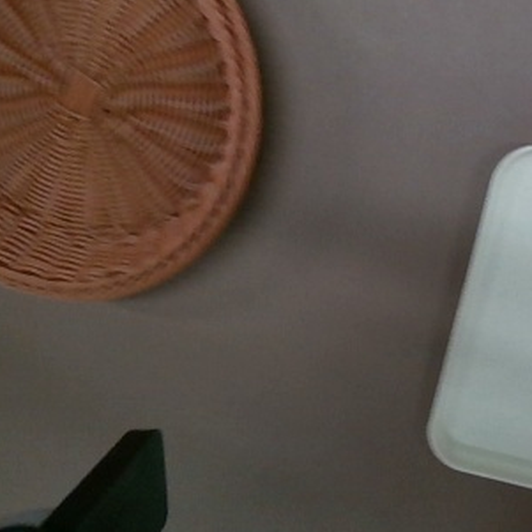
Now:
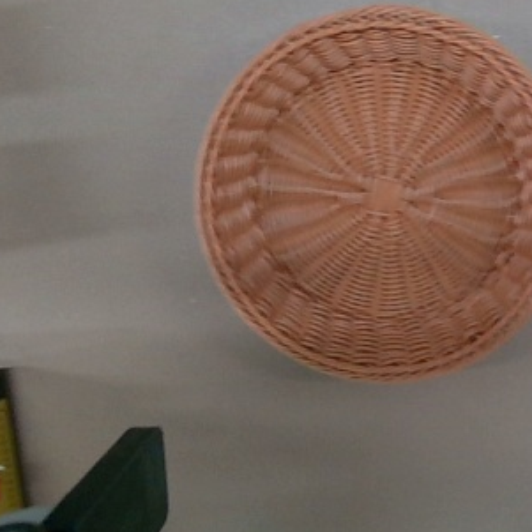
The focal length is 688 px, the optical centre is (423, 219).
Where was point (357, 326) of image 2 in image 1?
[22, 223]
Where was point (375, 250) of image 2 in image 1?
[61, 150]
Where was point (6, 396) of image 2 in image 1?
out of view
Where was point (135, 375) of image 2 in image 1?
out of view
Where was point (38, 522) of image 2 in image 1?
on the gripper
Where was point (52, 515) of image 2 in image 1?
on the gripper
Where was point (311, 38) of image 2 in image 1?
out of view
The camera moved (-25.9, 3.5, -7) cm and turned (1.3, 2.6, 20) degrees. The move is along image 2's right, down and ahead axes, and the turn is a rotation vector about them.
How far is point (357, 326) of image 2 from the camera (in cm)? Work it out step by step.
Match in image 1: (22, 223)
Lens distortion: small
With the camera's turn undone = (22, 223) rotated by (-1.3, -2.6, -20) degrees = (8, 385)
Shift in x = 8 - 357 = -349 px
Pixels from centre = 8 - 423 = -415 px
Depth = (focal length * move right - pixels from centre * move ahead) / shift = (688 * (-25.9) - (-415) * (-7)) / (-349) = (-17819.2 - 2905) / (-349) = -20724.2 / (-349) = 59.4 cm
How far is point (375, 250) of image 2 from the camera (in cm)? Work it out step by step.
Match in image 1: (61, 150)
Lens distortion: small
With the camera's turn undone = (61, 150) rotated by (-1.3, -2.6, -20) degrees = (22, 300)
Shift in x = 22 - 375 = -353 px
Pixels from centre = 22 - 423 = -401 px
Depth = (focal length * move right - pixels from centre * move ahead) / shift = (688 * (-25.9) - (-401) * (-7)) / (-353) = (-17819.2 - 2807) / (-353) = -20626.2 / (-353) = 58.4 cm
